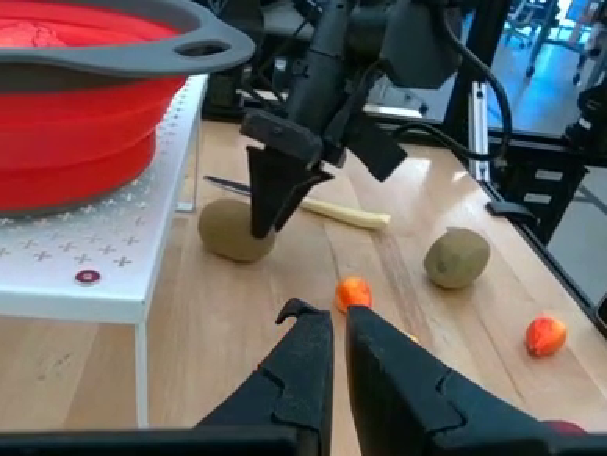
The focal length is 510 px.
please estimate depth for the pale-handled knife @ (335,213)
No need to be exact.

0.55 m, roughly.

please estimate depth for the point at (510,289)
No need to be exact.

0.49 m, roughly.

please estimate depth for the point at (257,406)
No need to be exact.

0.06 m, roughly.

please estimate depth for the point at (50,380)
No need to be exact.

0.31 m, roughly.

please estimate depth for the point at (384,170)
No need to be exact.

0.42 m, roughly.

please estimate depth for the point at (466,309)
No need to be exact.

0.45 m, roughly.

